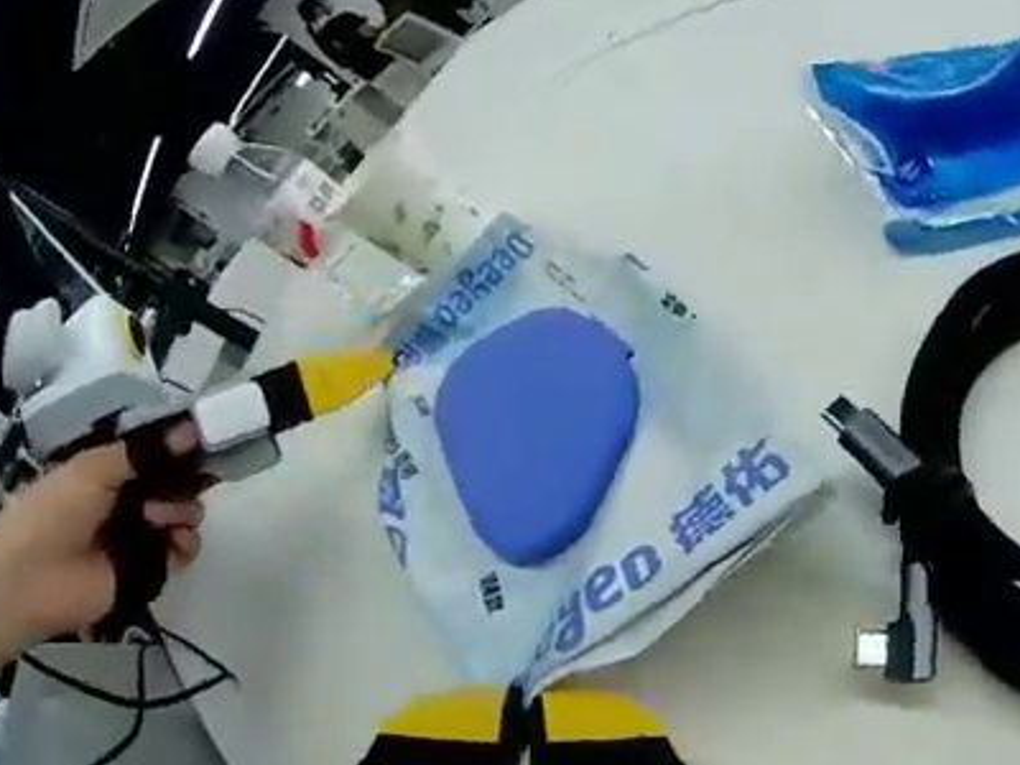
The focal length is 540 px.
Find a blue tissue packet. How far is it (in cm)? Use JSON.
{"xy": [539, 399], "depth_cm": 17.3}
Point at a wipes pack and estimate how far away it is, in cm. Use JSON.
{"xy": [580, 478], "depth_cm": 14.7}
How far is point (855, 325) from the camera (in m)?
0.128
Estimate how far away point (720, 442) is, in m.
0.129
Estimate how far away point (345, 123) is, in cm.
356.5
